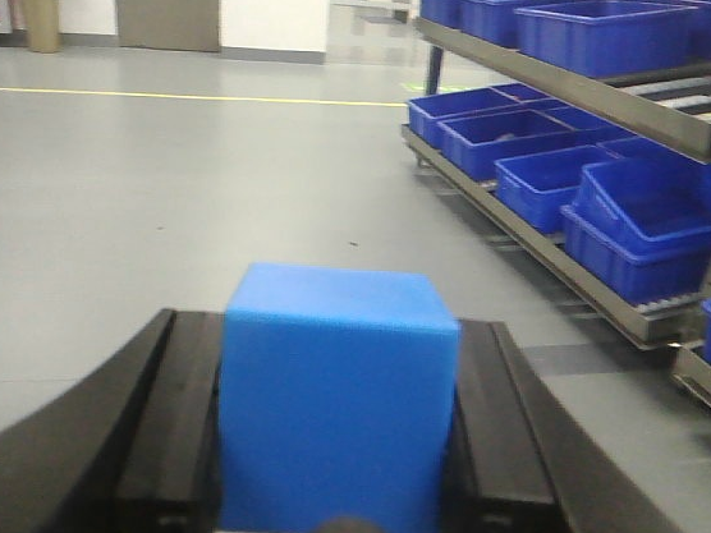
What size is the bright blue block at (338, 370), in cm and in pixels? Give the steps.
True size ≈ 4.0 cm
Opposite edges: (329, 518), (345, 270)
Size in pixels = √((345 - 329)² + (518 - 270)²) = 249 px
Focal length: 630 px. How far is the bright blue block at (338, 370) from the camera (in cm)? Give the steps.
Depth = focal length × true size / size in pixels = 630 × 4.0 / 249 = 10.1 cm
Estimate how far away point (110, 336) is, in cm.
174.6
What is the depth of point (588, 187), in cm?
177.8
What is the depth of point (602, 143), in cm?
226.2
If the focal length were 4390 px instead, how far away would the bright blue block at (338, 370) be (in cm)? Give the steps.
Depth = focal length × true size / size in pixels = 4390 × 4.0 / 249 = 70.5 cm
